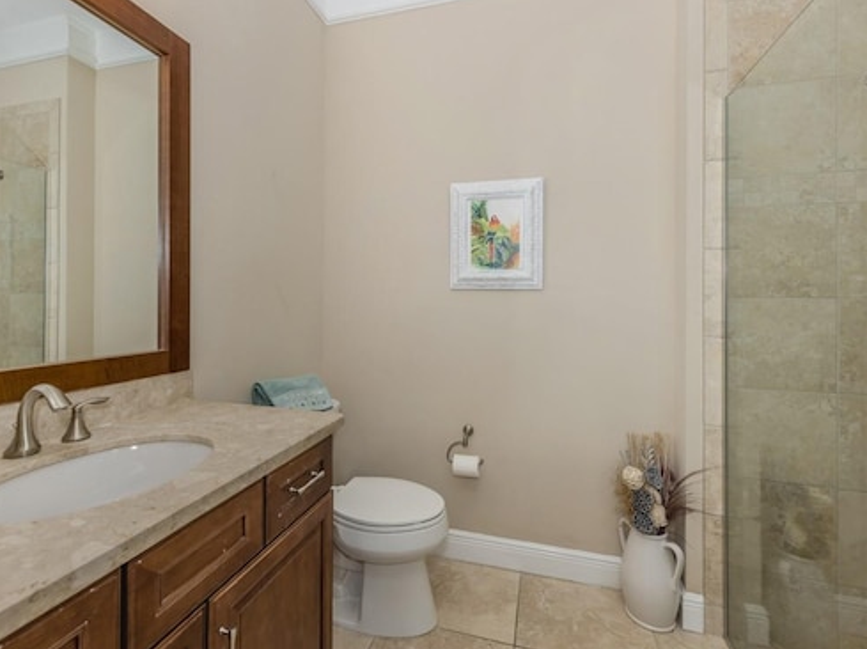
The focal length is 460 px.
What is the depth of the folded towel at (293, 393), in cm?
174.0
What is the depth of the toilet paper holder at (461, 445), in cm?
207.0
